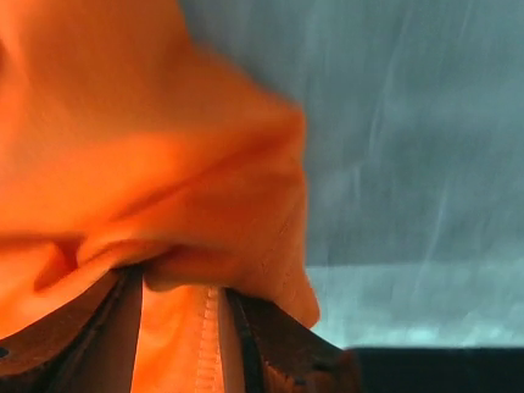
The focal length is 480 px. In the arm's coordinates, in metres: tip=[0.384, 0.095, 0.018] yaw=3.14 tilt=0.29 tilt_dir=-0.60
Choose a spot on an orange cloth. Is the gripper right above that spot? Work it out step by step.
Orange cloth: pixel (18, 129)
Going straight down, the gripper lands at: (177, 267)
Error right in the image ≈ -0.037 m
Error up in the image ≈ 0.049 m
Image right, in the arm's axes = (cos(yaw), sin(yaw)) = (cos(3.14), sin(3.14)) = (-1.000, 0.002)
Image up, in the arm's axes = (-sin(yaw), cos(yaw)) = (-0.002, -1.000)
Move = error right × image right + error up × image up = -0.037 × (-1.000, 0.002) + 0.049 × (-0.002, -1.000) = (0.037, -0.049) m
Target = tip + move = (0.384, 0.095) + (0.037, -0.049) = (0.421, 0.046) m
Length of the move = √(0.037² + (-0.049)²) = 0.061 m
Lined up (within 0.02 m)? 0.061 ≥ 0.02, so no
